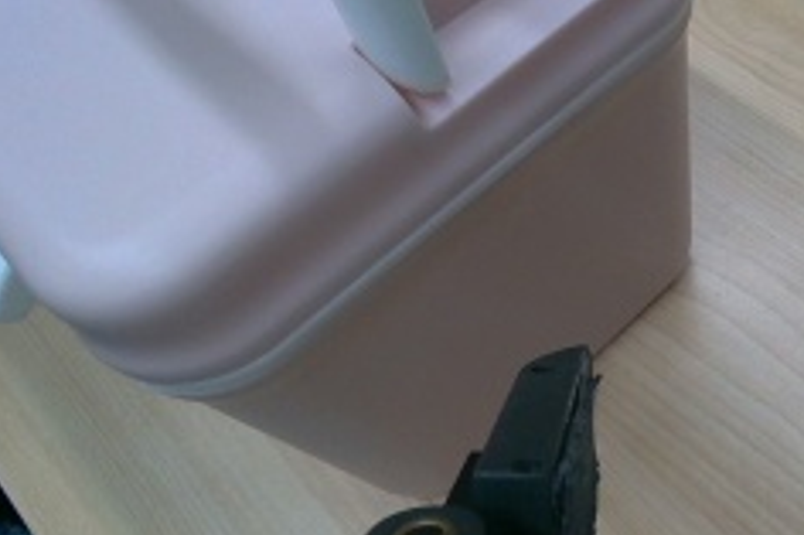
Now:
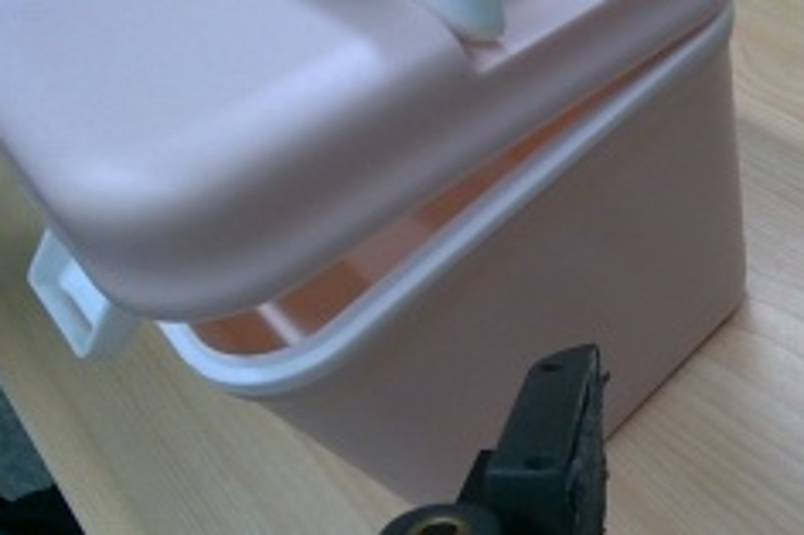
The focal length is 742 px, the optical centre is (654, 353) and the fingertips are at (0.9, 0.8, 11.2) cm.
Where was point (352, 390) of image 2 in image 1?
[294, 385]
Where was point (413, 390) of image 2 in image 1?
[360, 381]
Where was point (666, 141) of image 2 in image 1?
[615, 130]
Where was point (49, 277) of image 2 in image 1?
out of view
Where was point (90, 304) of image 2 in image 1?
out of view
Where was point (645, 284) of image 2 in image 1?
[589, 263]
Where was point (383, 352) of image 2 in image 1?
[327, 352]
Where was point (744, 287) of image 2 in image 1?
[689, 254]
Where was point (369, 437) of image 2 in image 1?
[317, 424]
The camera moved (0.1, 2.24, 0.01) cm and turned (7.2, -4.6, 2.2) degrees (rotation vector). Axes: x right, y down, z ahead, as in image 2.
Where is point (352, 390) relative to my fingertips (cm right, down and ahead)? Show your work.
In image 1: (294, 385)
Lens distortion: small
Without the rotation = (294, 385) rotated by (-7.2, 4.6, -2.2) degrees = (364, 489)
Disparity in y = 489 - 390 = 99 px
Pixels from centre = 489 - 353 = 136 px
Depth = (focal length * move down - pixels from centre * move ahead) / disparity = (742 * 2.24 - 136 * 0.01) / 99 = (1662.08 - 1.36) / 99 = 1660.72 / 99 = 16.8 cm
Right of the camera = (x - centre x) * depth / focal length = (352 - 654) * 16.8 / 742 = -6.8 cm
Down from the camera = (y - centre y) * depth / focal length = (390 - 353) * 16.8 / 742 = 0.8 cm
From the fingertips = (right, down, depth) - fingertips = (-6.8, 0.8, 16.8) - (0.9, 0.8, 11.2) = (-7.7, 0.0, 5.6) cm
Between the fingers? no
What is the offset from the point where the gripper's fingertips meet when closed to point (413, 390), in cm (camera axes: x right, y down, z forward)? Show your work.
In image 1: (360, 381)
Lens distortion: small
Without the rotation = (360, 381) rotated by (-7.2, 4.6, -2.2) degrees = (427, 483)
Disparity in y = 483 - 390 = 93 px
Pixels from centre = 483 - 353 = 130 px
Depth = (focal length * move down - pixels from centre * move ahead) / disparity = (742 * 2.24 - 130 * 0.01) / 93 = (1662.08 - 1.3) / 93 = 1660.78 / 93 = 17.9 cm
Right of the camera = (x - centre x) * depth / focal length = (413 - 654) * 17.9 / 742 = -5.8 cm
Down from the camera = (y - centre y) * depth / focal length = (390 - 353) * 17.9 / 742 = 0.9 cm
From the fingertips = (right, down, depth) - fingertips = (-5.8, 0.9, 17.9) - (0.9, 0.8, 11.2) = (-6.7, 0.1, 6.7) cm
Between the fingers? no
